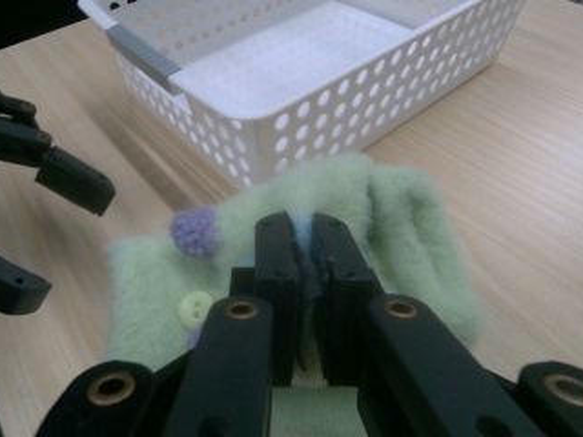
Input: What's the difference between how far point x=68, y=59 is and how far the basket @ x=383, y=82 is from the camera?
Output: about 13.4cm
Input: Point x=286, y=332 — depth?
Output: about 7.6cm
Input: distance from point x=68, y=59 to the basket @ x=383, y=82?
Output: about 32.0cm
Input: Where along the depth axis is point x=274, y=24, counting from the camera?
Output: about 40.8cm
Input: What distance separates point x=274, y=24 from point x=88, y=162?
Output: about 24.1cm
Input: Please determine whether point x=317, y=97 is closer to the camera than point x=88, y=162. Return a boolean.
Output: true
